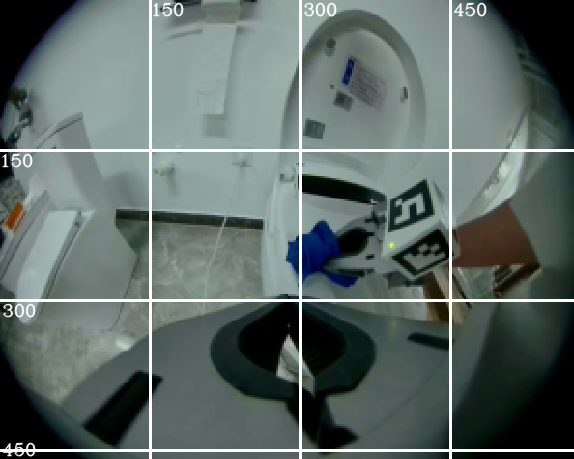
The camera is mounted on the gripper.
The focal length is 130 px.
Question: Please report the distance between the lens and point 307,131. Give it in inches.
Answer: 10.9

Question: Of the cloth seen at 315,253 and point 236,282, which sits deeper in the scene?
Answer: point 236,282

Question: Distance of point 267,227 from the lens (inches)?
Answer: 12.6

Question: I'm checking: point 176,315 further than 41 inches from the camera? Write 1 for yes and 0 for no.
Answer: 0

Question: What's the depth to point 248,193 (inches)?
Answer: 25.2

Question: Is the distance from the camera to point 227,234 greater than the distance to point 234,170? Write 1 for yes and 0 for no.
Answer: 1

